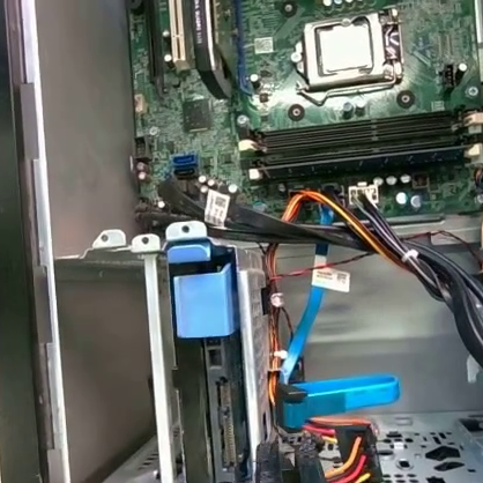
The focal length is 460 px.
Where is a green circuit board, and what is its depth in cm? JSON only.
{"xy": [179, 118], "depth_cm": 33.5}
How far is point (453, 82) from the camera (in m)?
0.30
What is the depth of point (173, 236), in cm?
19.0
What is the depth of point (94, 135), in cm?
28.2
